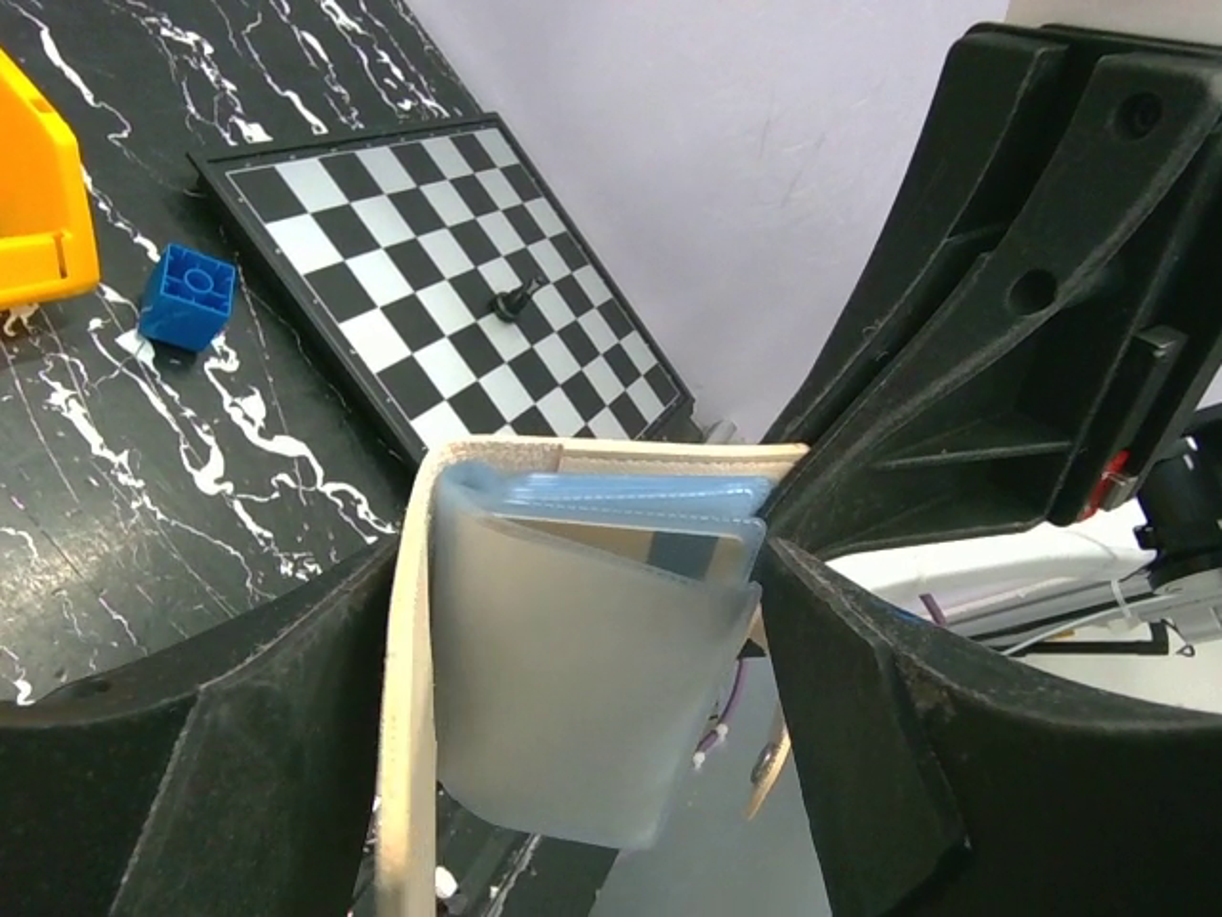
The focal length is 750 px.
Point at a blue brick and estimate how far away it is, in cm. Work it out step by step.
Position in the image: (188, 291)
Edge pixels: (173, 345), (203, 254)
Size in the image = √((203 - 173)² + (345 - 254)²) = 96 px
Actual size ≈ 4.9 cm
Distance = focal length · actual size / size in the image = 750 · 4.9 / 96 = 38.3 cm
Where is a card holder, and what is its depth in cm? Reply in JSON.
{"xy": [583, 658], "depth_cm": 15.3}
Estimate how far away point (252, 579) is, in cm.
36.9
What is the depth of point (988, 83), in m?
0.150
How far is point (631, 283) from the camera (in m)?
0.722
